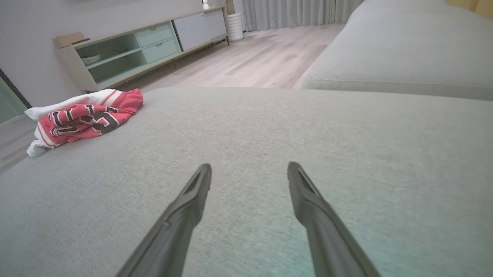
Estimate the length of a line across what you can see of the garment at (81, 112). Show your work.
Actual size ≈ 7.4 cm
Edges: (77, 96), (87, 137)
Size in the image = √((87 − 77)² + (137 − 96)²) = 42 px
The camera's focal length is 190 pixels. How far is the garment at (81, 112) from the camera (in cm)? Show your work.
Distance from the camera = focal length × actual size ÷ size in the image = 190 × 7.4 ÷ 42 = 33.5 cm
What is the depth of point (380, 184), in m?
0.15
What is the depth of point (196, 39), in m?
2.29
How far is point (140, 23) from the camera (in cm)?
201.0
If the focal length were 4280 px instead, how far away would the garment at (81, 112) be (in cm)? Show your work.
Distance from the camera = focal length × actual size ÷ size in the image = 4280 × 7.4 ÷ 42 = 754.1 cm
